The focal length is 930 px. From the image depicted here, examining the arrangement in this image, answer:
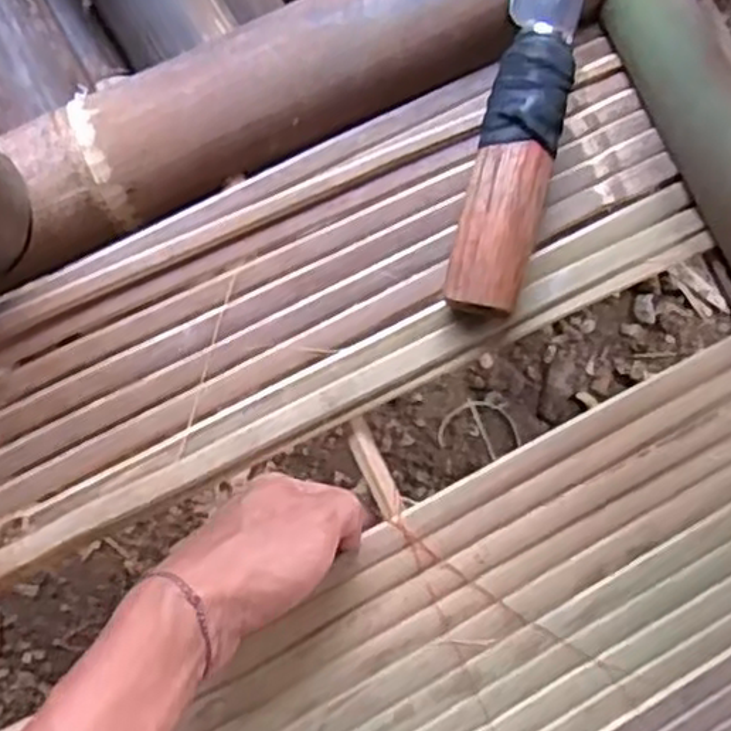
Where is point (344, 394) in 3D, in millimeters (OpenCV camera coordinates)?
(-10, 14, 452)

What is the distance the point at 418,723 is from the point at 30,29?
44.7 cm

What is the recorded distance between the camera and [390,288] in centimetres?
46.0

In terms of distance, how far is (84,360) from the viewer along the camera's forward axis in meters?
0.447

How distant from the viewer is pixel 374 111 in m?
0.463

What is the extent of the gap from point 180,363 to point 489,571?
179mm

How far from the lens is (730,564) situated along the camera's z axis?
1.545ft

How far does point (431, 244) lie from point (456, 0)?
0.119m

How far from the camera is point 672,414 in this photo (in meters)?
0.472

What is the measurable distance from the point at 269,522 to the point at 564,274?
19.8 centimetres

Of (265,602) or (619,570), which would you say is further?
(619,570)

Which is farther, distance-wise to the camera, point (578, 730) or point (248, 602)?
point (578, 730)

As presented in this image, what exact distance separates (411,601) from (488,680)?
5.2 centimetres

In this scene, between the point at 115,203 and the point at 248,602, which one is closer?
the point at 248,602

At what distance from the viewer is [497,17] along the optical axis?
0.454 meters

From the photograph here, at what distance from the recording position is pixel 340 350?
0.461m

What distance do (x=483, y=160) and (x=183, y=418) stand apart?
0.189m

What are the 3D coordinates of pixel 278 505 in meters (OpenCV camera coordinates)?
(-0.037, 0.058, 0.397)

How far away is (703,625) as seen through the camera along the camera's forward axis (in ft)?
1.527

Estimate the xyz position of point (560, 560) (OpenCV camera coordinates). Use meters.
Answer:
(0.095, 0.095, 0.460)

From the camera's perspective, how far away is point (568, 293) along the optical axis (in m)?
0.470
